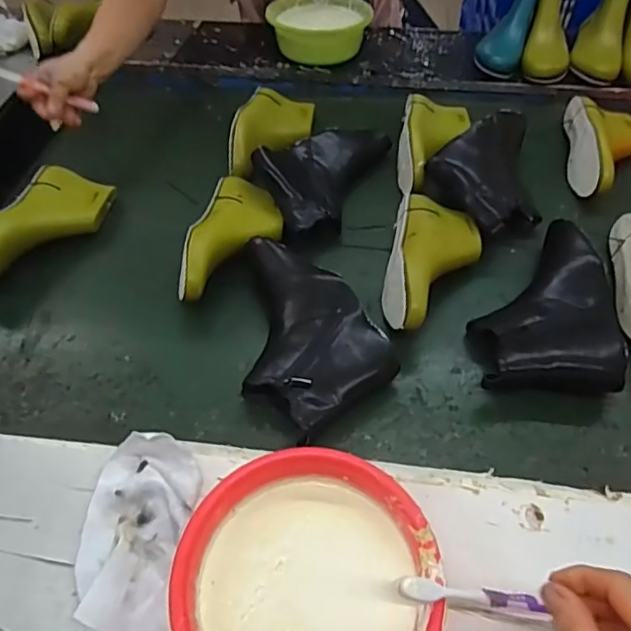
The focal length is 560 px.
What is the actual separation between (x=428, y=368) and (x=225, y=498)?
29.6 cm

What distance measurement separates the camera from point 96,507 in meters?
0.50

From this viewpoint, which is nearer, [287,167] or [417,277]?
[417,277]

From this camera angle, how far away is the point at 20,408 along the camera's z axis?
2.047 ft

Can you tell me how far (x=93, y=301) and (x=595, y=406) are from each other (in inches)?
24.26

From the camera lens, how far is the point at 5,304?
0.74m

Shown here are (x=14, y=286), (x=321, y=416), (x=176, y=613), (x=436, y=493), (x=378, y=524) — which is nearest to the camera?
(x=176, y=613)

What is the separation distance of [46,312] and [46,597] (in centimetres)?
36.4

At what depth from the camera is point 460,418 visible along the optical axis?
60.1cm

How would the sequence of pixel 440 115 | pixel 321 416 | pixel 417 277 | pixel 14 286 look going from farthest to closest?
pixel 440 115, pixel 14 286, pixel 417 277, pixel 321 416

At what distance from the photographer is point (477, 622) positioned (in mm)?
451

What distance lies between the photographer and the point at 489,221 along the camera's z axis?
0.72 m

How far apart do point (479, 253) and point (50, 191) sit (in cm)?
58.4

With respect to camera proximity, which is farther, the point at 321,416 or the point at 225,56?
the point at 225,56

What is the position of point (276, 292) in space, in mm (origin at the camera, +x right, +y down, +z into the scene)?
(-47, -27, 683)

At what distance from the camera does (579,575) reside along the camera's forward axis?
0.36 meters

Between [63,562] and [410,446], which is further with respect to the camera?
[410,446]

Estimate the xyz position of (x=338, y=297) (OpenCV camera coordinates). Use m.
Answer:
(0.026, -0.020, 0.654)

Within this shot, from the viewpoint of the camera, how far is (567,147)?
0.92 metres

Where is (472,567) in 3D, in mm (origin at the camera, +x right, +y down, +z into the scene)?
(129, 207, 461)

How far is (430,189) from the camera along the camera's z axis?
2.826 ft

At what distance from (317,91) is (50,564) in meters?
0.85

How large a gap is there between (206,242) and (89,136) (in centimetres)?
48.7
